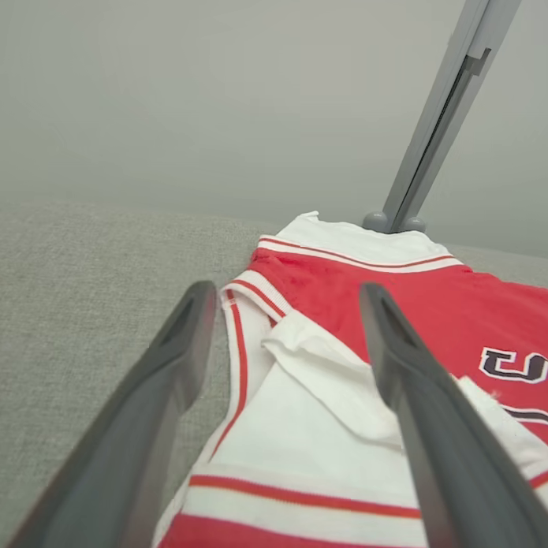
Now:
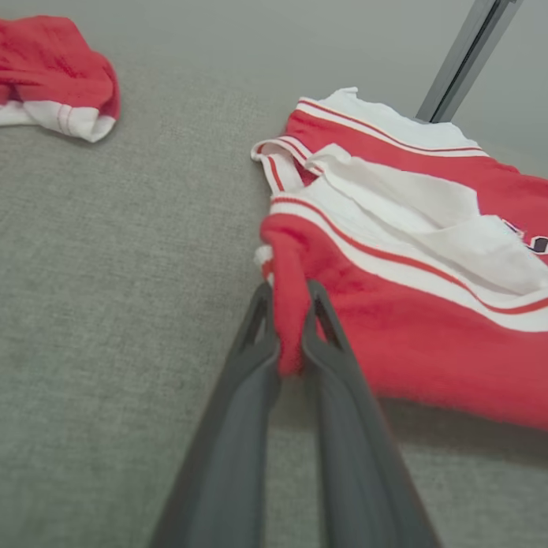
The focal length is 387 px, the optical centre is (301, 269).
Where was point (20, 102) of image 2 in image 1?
out of view
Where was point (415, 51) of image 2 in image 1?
[373, 137]
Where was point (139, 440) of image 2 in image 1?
out of view
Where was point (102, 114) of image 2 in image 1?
out of view
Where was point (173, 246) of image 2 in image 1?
out of view
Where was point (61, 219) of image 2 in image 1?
out of view
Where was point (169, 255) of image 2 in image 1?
out of view
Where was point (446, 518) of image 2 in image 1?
out of view
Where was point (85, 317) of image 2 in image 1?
out of view
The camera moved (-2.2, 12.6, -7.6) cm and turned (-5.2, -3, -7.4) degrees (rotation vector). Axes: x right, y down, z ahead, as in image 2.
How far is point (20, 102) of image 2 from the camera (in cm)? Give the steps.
Match in image 1: out of view, so can't triangulate
Depth by eye ≈ 20.2 cm
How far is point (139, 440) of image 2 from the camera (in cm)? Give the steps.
Match in image 1: out of view, so can't triangulate
Depth by eye ≈ 11.8 cm
